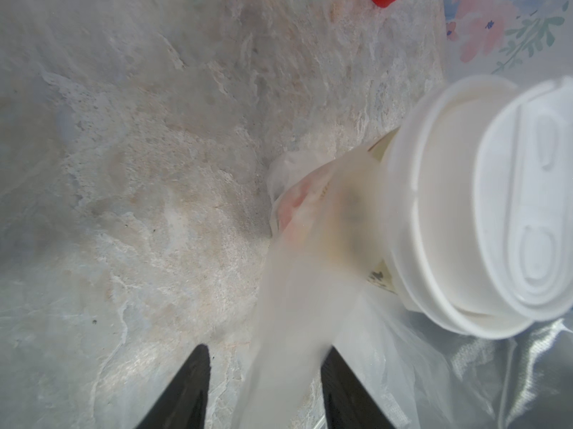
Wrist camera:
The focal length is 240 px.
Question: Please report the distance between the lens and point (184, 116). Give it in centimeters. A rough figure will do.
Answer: Maybe 18 cm.

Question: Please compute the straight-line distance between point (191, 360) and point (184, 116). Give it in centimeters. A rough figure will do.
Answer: approx 16 cm

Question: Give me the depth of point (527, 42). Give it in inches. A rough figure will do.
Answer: Approximately 20 in.

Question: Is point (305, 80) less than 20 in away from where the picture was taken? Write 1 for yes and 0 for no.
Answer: 1

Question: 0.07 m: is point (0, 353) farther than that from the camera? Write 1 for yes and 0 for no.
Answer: 1

